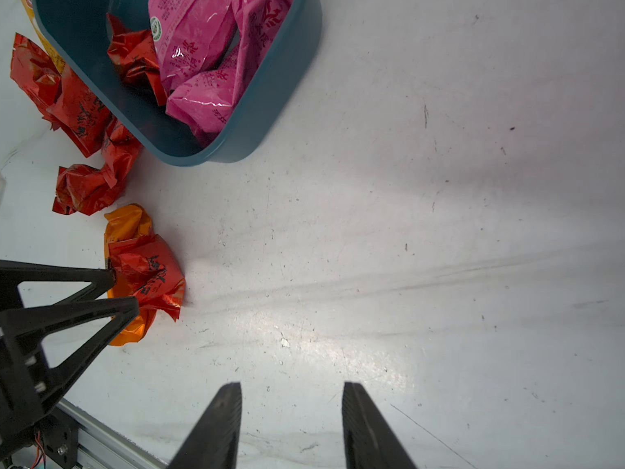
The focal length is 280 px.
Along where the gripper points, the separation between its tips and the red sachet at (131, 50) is 21 centimeters.
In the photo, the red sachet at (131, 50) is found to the left of the gripper.
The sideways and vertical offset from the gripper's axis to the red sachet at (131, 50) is 14 centimeters to the left and 12 centimeters up.
